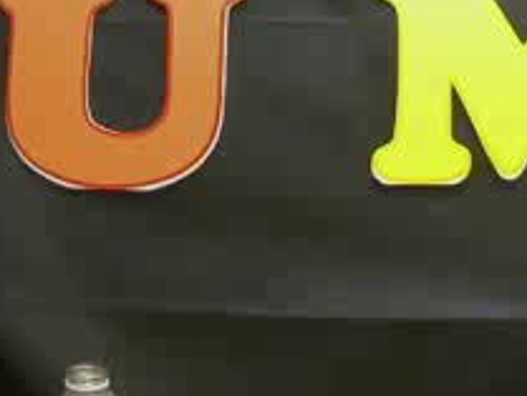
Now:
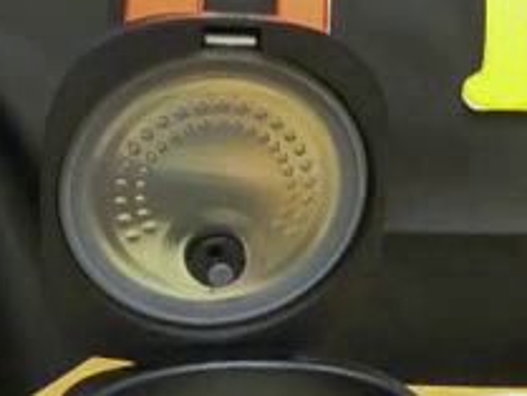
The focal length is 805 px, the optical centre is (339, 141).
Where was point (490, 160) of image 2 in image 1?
[402, 238]
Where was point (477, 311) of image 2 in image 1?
out of view
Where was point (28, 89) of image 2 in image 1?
out of view
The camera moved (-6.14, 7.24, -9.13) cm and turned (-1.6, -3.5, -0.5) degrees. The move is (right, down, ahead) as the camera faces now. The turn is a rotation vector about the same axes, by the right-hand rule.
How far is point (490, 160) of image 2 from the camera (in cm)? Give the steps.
Same point in image 1: (402, 238)
Lens distortion: too large to triangulate
Depth ≈ 96.6 cm
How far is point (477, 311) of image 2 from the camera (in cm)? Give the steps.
Same point in image 1: out of view, so can't triangulate
Depth ≈ 94.8 cm
